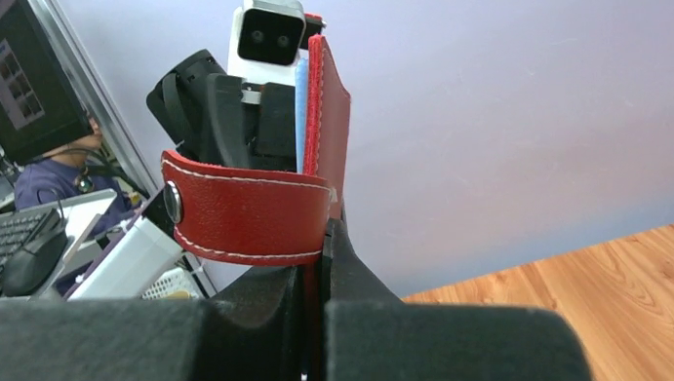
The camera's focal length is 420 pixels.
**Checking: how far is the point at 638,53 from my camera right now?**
I'd say 63.5 centimetres.

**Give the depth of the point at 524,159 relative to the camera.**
Roughly 70.8 centimetres.

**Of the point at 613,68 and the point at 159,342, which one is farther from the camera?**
The farther one is the point at 613,68.

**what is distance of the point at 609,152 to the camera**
It's 69.7 centimetres away.

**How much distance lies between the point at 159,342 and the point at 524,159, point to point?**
Roughly 75.5 centimetres.

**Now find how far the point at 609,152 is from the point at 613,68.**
They're about 13.9 centimetres apart.

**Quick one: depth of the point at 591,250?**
Approximately 71.5 centimetres.

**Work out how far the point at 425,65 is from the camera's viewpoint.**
Estimated at 65.5 centimetres.

